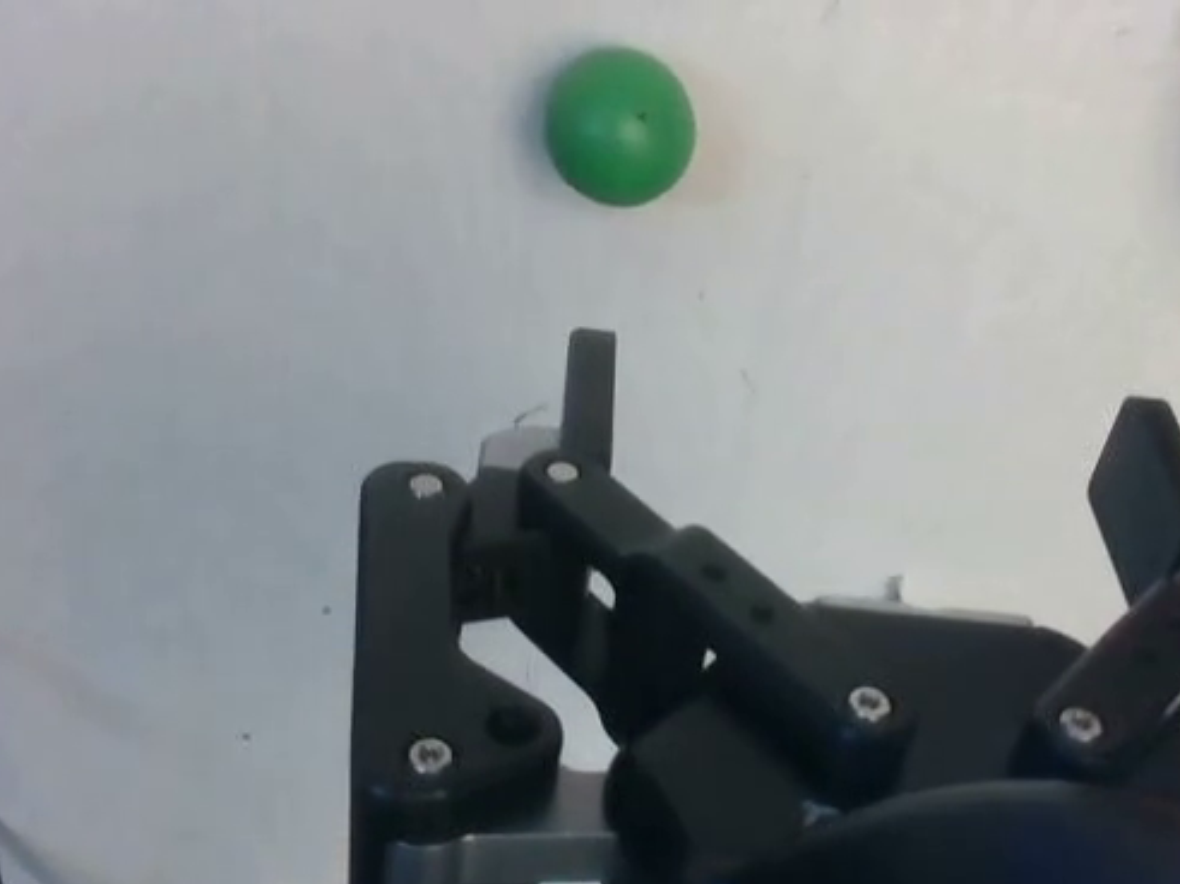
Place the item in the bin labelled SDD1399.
1. To grasp the ball at pixel 618,128, what opening width is needed? Report lengths in cm. Just the number.
4.3
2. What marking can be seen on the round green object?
A small dark speck
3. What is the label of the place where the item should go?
The item should go in the bin labelled SDD1399.
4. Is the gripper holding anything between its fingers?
No, there is nothing between the gripper's fingers.
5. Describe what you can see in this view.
A round green object rests on a pale surface near the top of the view. Below it are the black jointed parts of a robot gripper, fastened with silver screws, with its fingers spread open.
